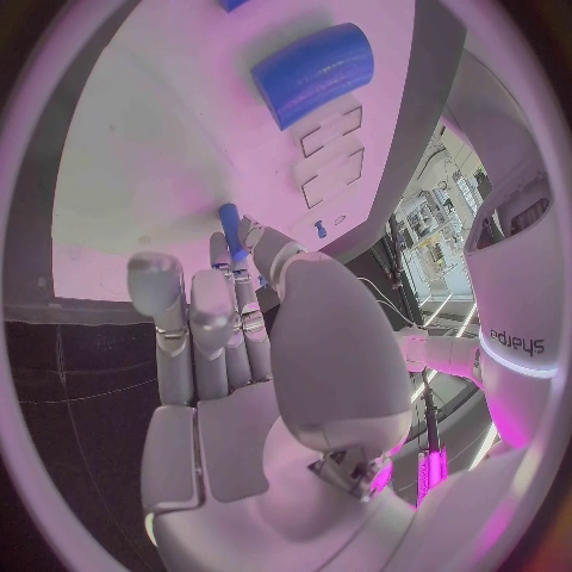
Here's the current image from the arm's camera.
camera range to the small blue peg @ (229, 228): 0.126 metres
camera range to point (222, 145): 0.091 metres
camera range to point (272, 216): 0.185 metres
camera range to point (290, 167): 0.135 metres
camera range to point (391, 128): 0.122 metres
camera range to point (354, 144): 0.115 metres
